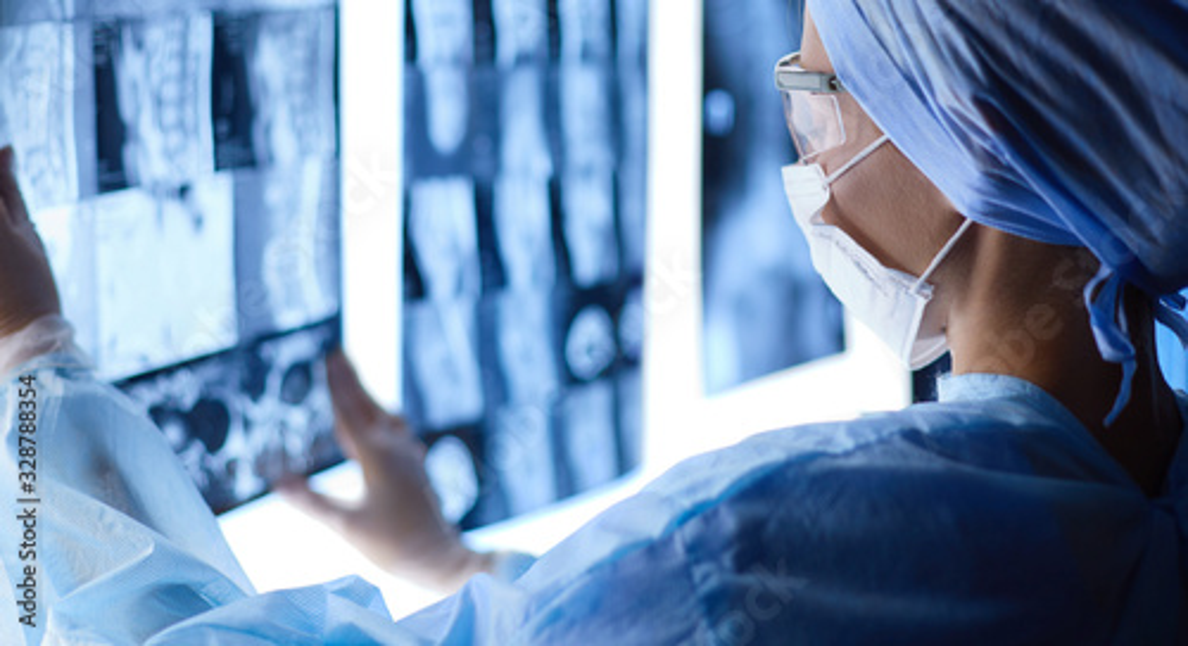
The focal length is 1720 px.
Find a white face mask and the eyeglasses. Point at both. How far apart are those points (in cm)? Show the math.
White face mask: pixel (866, 271), depth ≈ 94.8 cm
Eyeglasses: pixel (811, 108), depth ≈ 94.5 cm
Offset in the image plane ≈ 9.5 cm
Depth offset = 94.8 - 94.5 = 0.3 cm
Total distance = sqrt(offset in the image plane^2 + depth offset^2) = sqrt(9.5^2 + 0.3^2) = 9.5 cm
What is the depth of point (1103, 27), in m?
0.793
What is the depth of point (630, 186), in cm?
128.8
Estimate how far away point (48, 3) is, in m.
0.911
